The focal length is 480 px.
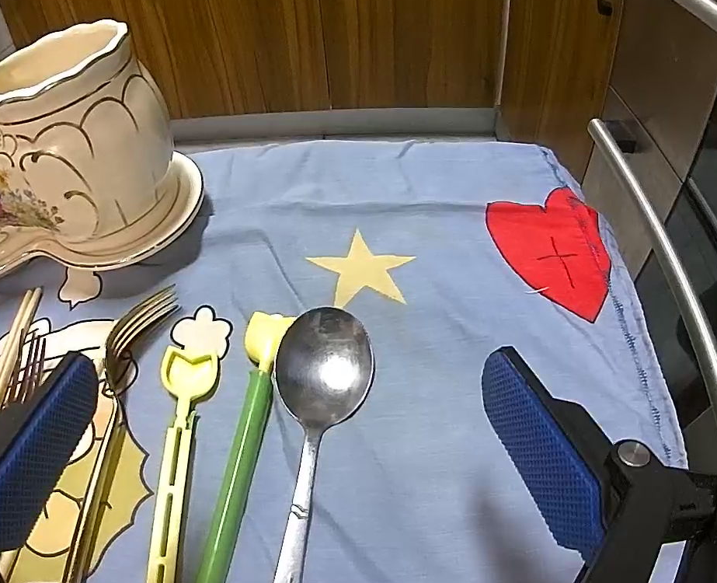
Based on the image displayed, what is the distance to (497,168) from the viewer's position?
0.931 ft

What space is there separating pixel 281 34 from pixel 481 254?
0.900 m

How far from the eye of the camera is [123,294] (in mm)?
232

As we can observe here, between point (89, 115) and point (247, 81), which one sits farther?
point (247, 81)

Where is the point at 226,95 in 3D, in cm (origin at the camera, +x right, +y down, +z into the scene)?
(-31.2, -47.0, 104.9)

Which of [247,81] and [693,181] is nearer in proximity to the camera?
[693,181]

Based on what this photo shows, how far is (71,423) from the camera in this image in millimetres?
88

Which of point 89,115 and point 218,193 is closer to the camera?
point 89,115

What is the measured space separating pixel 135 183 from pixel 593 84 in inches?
23.97

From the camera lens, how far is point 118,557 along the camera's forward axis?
0.149 metres

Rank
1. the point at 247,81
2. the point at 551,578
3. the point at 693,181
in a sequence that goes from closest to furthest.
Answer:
the point at 551,578, the point at 693,181, the point at 247,81

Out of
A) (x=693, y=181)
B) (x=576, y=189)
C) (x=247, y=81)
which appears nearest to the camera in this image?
(x=576, y=189)

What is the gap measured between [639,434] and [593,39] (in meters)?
0.566

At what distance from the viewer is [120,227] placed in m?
0.214

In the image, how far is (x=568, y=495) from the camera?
7.7 centimetres

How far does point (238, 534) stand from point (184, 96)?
1.115m

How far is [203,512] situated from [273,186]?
186 millimetres

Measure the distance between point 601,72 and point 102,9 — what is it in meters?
1.022

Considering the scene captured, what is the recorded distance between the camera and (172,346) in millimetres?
214

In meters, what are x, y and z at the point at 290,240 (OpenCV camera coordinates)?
(-0.036, -0.027, 0.247)

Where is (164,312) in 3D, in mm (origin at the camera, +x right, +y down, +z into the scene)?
(-94, 12, 219)

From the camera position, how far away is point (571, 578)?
0.471 ft

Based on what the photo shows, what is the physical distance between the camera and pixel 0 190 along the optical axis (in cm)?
17.8
